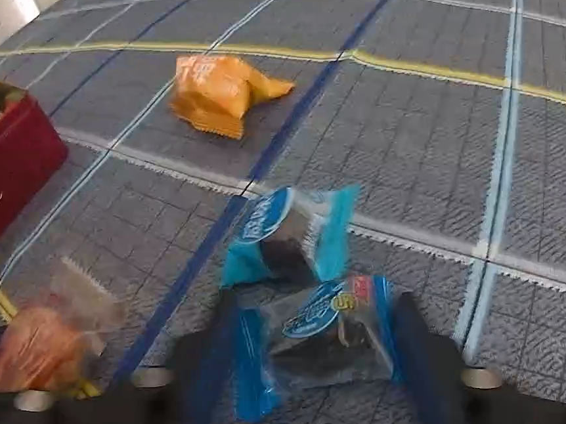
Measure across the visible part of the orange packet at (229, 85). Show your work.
Physical size: about 3.9 cm
Edge pixels: (209, 131), (241, 60)
Size in pixels = sqrt((241 - 209)^2 + (131 - 60)^2) = 78 px
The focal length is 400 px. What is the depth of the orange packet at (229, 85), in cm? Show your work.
Distance = focal length * physical size / size in pixels = 400 * 3.9 / 78 = 20.0 cm
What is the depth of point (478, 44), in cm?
22.8
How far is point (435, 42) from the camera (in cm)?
23.5
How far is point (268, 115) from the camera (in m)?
0.209
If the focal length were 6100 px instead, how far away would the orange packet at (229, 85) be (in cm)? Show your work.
Distance = focal length * physical size / size in pixels = 6100 * 3.9 / 78 = 305.0 cm
